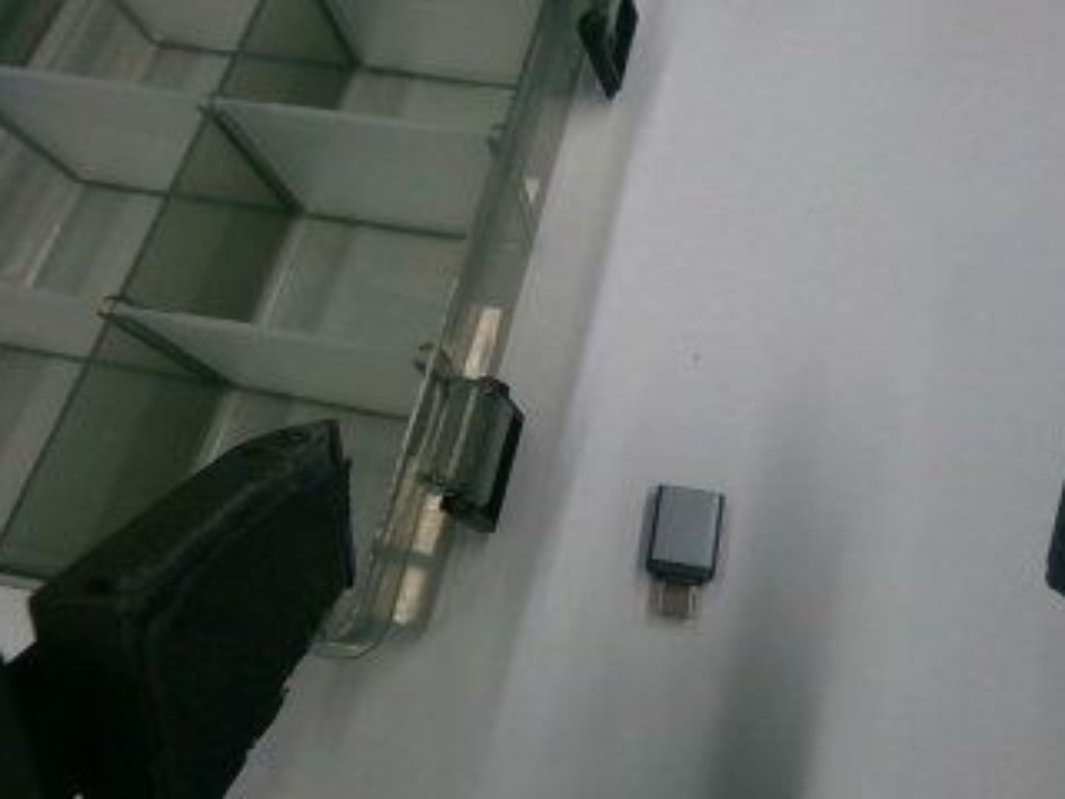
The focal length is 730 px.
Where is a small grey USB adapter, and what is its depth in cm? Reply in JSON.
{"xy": [687, 521], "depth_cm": 15.3}
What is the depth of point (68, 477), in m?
0.131
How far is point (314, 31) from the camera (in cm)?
18.0
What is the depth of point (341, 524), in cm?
8.3
